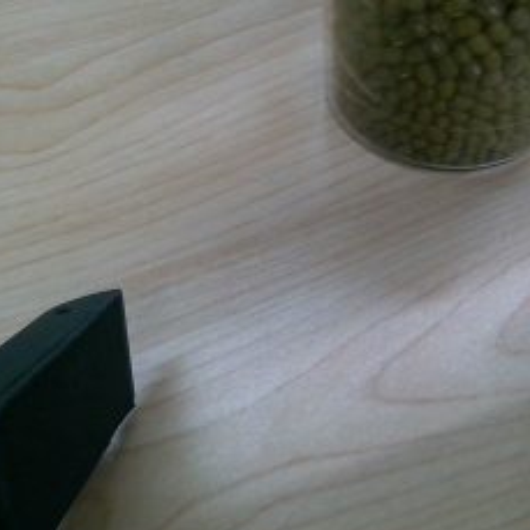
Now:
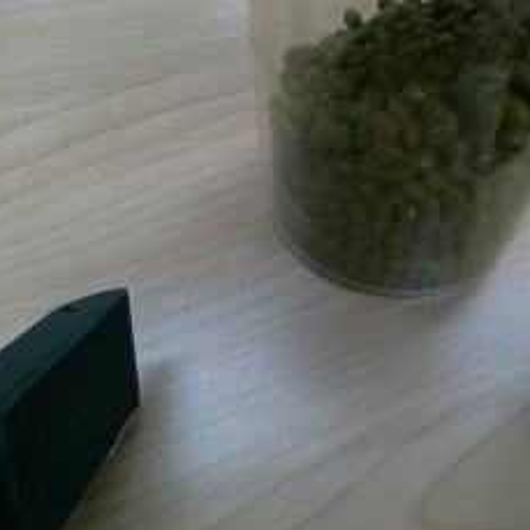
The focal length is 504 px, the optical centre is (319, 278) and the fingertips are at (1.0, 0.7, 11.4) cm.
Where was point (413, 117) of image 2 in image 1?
out of view
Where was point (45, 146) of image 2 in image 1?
[121, 74]
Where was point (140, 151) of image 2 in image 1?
[207, 71]
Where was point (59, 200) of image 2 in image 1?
[141, 116]
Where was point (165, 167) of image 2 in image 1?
[233, 82]
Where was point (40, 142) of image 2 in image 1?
[116, 70]
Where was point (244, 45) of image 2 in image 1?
out of view
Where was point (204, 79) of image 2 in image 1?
[258, 8]
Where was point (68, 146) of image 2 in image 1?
[142, 72]
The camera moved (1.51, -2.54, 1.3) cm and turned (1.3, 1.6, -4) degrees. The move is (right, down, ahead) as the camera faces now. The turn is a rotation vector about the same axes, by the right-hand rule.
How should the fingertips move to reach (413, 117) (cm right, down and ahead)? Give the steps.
Match in image 1: out of view, so can't triangulate
Estimated depth ≈ 7.4 cm
Right of the camera = (x - centre x) * depth / focal length = (413 - 319) * 7.4 / 504 = 1.4 cm
Down from the camera = (y - centre y) * depth / focal length = (117 - 278) * 7.4 / 504 = -2.4 cm
Offset = (right, down, depth) - fingertips = (1.4, -2.4, 7.4) - (1.0, 0.7, 11.4) = (0.4, -3.1, -4.0) cm
Between the fingers? no
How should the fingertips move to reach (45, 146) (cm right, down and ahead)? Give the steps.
Match in image 1: (121, 74)
Lens distortion: small
With the camera's turn undone = (121, 74) rotated by (-1.3, -1.6, 4) degrees = (121, 71)
Parallax in x = 121 - 45 = 76 px
Pixels from centre = 121 - 319 = -198 px
Depth = (focal length * move right - pixels from centre * move ahead) / parallax = (504 * 1.51 - (-198) * 1.3) / 76 = (761.04 - (-257.4)) / 76 = 1018.44 / 76 = 13.4 cm
Right of the camera = (x - centre x) * depth / focal length = (45 - 319) * 13.4 / 504 = -7.3 cm
Down from the camera = (y - centre y) * depth / focal length = (146 - 278) * 13.4 / 504 = -3.5 cm
Offset = (right, down, depth) - fingertips = (-7.3, -3.5, 13.4) - (1.0, 0.7, 11.4) = (-8.3, -4.2, 2.0) cm
Between the fingers? no
